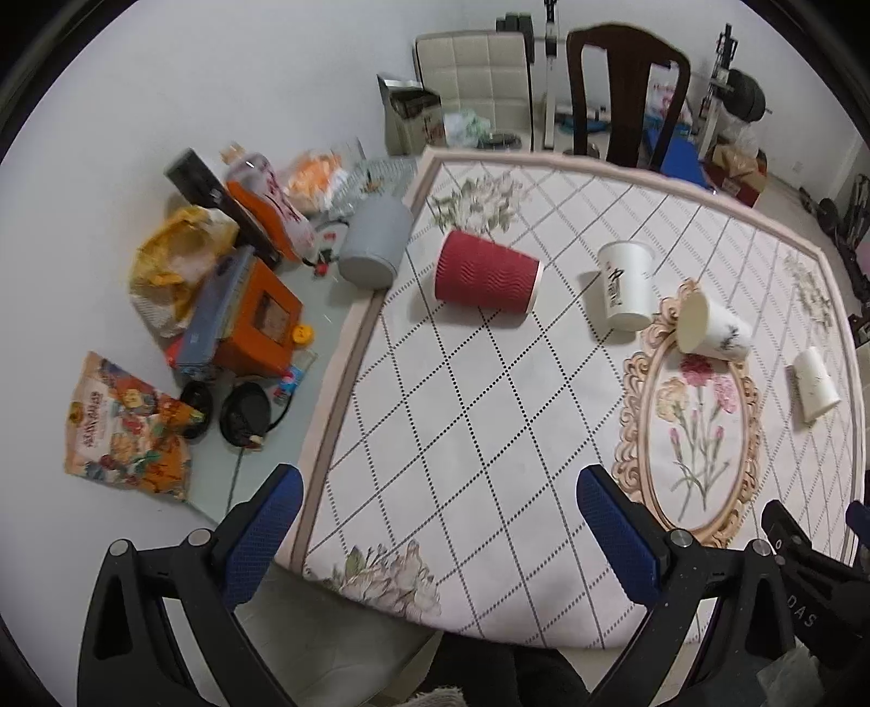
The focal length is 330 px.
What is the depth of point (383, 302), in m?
0.43
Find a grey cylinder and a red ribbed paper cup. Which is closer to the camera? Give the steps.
Grey cylinder: pixel (376, 241), depth ≈ 38.1 cm
Red ribbed paper cup: pixel (476, 273), depth ≈ 33.8 cm
Comparison: 33.8 < 38.1
Closer to the camera: red ribbed paper cup
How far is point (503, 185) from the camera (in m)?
0.47
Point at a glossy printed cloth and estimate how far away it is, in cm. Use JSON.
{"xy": [448, 521], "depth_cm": 31.7}
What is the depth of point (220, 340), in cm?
31.1
